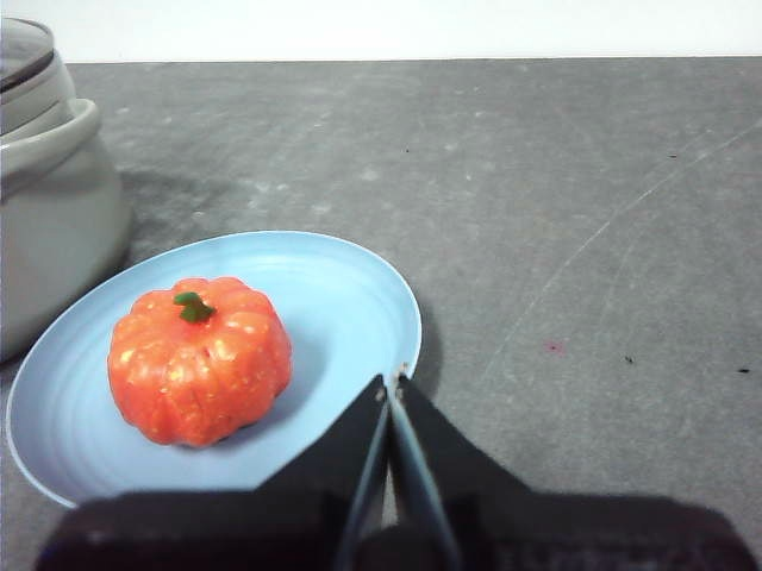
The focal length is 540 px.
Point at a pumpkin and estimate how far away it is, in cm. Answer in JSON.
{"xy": [200, 358], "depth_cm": 22.0}
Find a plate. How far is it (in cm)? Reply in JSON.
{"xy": [345, 297], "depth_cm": 32.0}
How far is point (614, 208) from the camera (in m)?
0.39
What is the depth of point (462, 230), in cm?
37.9
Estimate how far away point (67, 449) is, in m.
0.25
